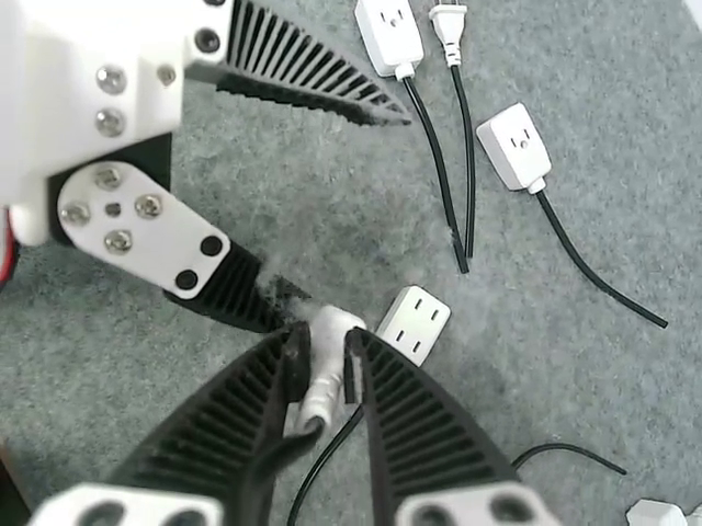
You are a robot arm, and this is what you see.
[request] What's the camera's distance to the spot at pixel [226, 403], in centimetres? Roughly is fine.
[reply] 10 centimetres
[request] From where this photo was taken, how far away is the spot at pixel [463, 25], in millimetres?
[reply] 340 millimetres
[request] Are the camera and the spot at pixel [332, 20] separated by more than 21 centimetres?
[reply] yep
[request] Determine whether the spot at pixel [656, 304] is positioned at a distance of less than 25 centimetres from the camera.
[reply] nope
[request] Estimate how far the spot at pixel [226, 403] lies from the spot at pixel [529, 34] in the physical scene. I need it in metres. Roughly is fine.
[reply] 0.35 metres
